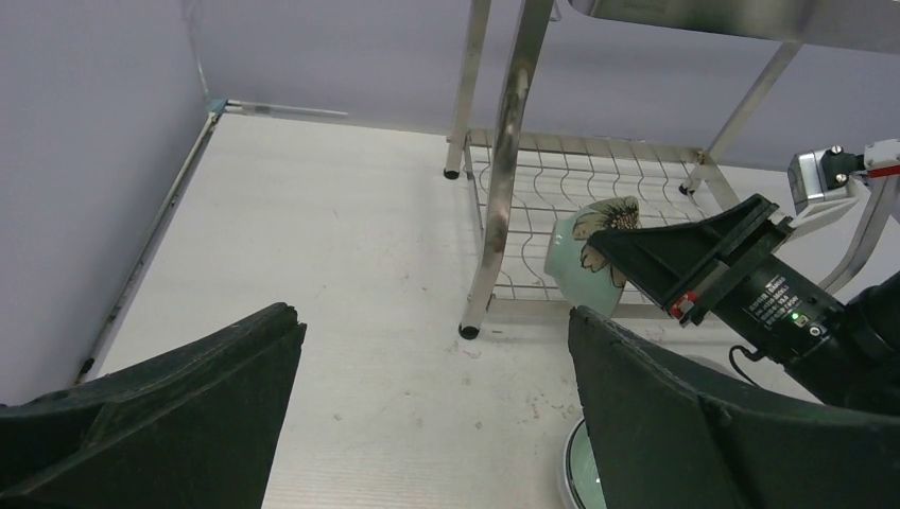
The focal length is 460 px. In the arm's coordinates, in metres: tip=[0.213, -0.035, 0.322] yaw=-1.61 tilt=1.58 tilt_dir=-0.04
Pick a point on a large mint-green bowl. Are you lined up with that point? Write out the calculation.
Large mint-green bowl: at (589, 280)
Going straight down, the gripper lands: below the picture
Error right in the picture ≈ 0.149 m
Error up in the picture ≈ 0.153 m
Picture right, in the arm's axes = (cos(yaw), sin(yaw)) = (cos(-1.61), sin(-1.61)) = (-0.039, -0.999)
Picture up, in the arm's axes = (-sin(yaw), cos(yaw)) = (0.999, -0.039)
Move = error right × picture right + error up × picture up = 0.149 × (-0.039, -0.999) + 0.153 × (0.999, -0.039) = (0.147, -0.155) m
Goal = tip + move = (0.213, -0.035) + (0.147, -0.155) = (0.360, -0.190) m
Distance to move = √(0.147² + (-0.155)²) = 0.214 m
Lined up (within 0.02 m)? 0.214 ≥ 0.02, so no
